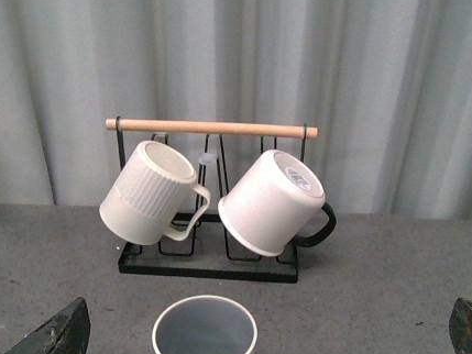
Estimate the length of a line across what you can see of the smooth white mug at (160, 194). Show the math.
Actual size: about 11.4 cm
Opposite edges: (130, 241), (184, 158)
Apparent size = sqrt((184 - 130)^2 + (241 - 158)^2) = 99 px
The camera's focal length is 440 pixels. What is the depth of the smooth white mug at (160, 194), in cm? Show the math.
Depth = focal length * actual size / apparent size = 440 * 11.4 / 99 = 50.7 cm
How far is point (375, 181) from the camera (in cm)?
67.2
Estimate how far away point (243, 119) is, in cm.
66.2
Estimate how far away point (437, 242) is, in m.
0.63
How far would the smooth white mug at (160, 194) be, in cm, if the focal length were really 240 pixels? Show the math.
Depth = focal length * actual size / apparent size = 240 * 11.4 / 99 = 27.6 cm
